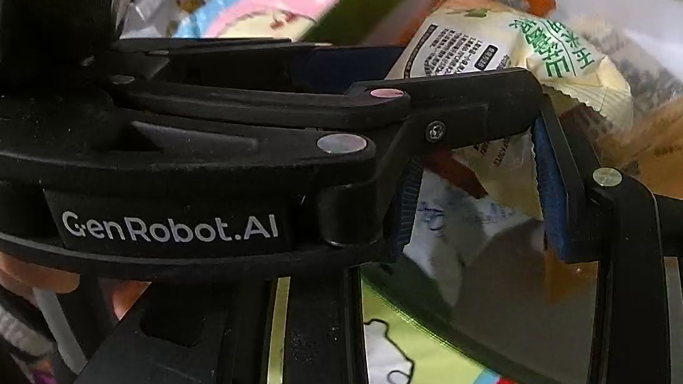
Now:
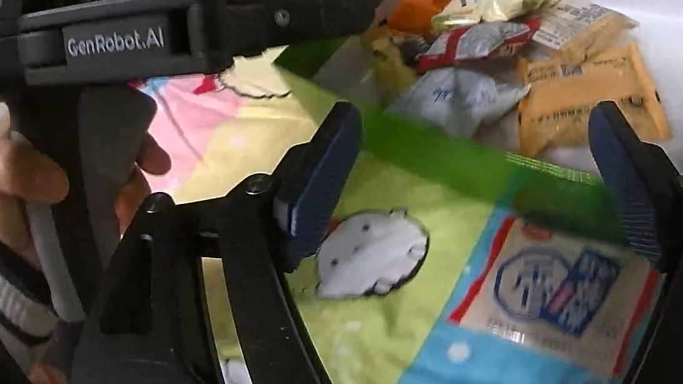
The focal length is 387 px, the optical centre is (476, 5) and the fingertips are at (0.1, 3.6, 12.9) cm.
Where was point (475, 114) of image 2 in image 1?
[487, 231]
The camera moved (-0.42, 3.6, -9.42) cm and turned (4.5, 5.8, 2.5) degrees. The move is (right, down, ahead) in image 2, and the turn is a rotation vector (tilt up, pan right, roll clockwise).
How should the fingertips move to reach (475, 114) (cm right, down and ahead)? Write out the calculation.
In image 1: (487, 231)
Lens distortion: too large to triangulate
Depth by eye ≈ 21.7 cm
Right of the camera ≈ 0.0 cm
Down from the camera ≈ 6.3 cm
From the fingertips = (right, down, depth) − fingertips = (0.0, 6.3, 21.7) − (0.1, 3.6, 12.9) = (-0.1, 2.7, 8.8) cm
Between the fingers? no
